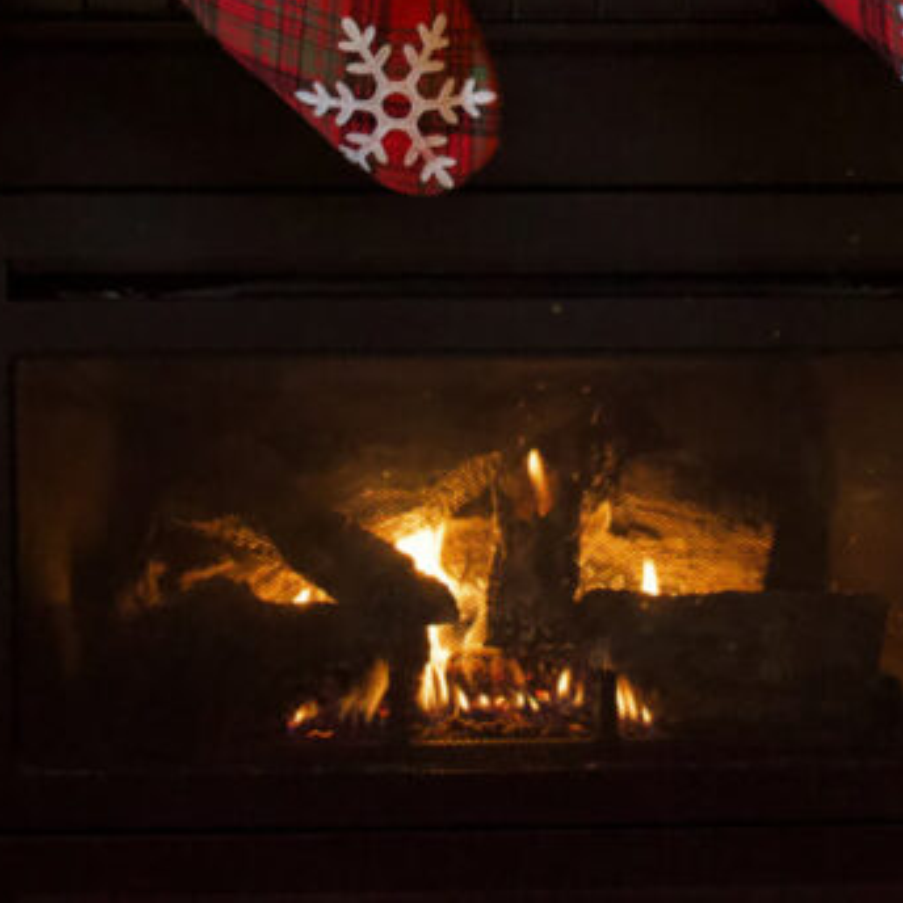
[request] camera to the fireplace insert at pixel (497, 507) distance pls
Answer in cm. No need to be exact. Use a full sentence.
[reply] The camera sees the fireplace insert at pixel (497, 507) at a depth of 170 centimeters.
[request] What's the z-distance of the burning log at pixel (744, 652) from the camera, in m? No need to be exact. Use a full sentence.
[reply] The distance from the camera to the burning log at pixel (744, 652) is 1.70 meters.
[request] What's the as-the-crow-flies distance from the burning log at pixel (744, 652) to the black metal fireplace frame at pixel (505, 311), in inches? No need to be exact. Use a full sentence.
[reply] Measured in 3D, the distance from the burning log at pixel (744, 652) to the black metal fireplace frame at pixel (505, 311) is 12 inches.
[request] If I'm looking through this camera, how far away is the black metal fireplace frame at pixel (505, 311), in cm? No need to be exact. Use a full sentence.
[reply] Looking through the camera, the black metal fireplace frame at pixel (505, 311) is about 167 centimeters away.
